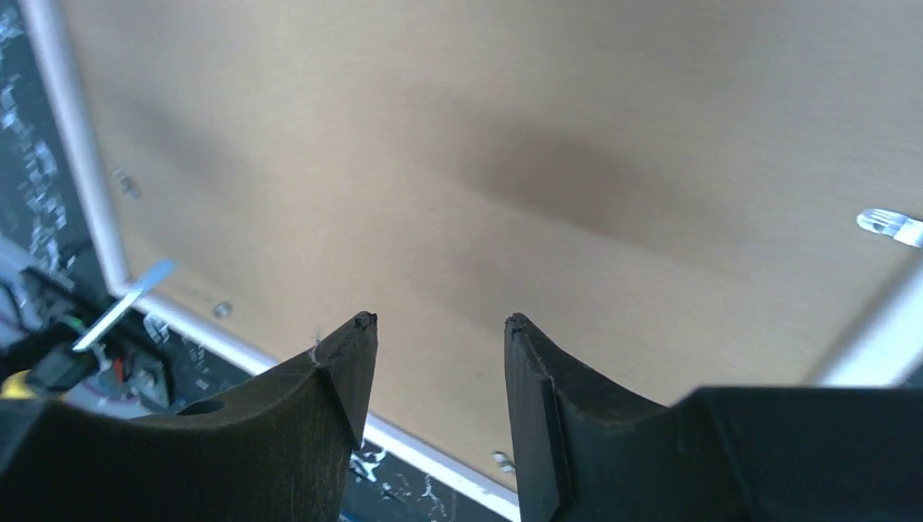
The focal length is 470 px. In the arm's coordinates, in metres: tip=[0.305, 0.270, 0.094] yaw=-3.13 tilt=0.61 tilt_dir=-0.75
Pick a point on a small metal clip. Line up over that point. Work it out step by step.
Small metal clip: pixel (883, 222)
Going straight down, the gripper lands at: (512, 243)
Gap right in the picture ≈ 0.119 m
Gap up in the picture ≈ 0.031 m
Picture right, in the arm's axes = (cos(yaw), sin(yaw)) = (cos(-3.13), sin(-3.13)) = (-1.000, -0.012)
Picture up, in the arm's axes = (-sin(yaw), cos(yaw)) = (0.012, -1.000)
Move = gap right × picture right + gap up × picture up = 0.119 × (-1.000, -0.012) + 0.031 × (0.012, -1.000) = (-0.119, -0.032) m
Goal = tip + move = (0.305, 0.270) + (-0.119, -0.032) = (0.186, 0.238) m
Distance to move = √((-0.119)² + (-0.032)²) = 0.123 m
Lined up before the move (within 0.02 m)? 0.123 ≥ 0.02, so no
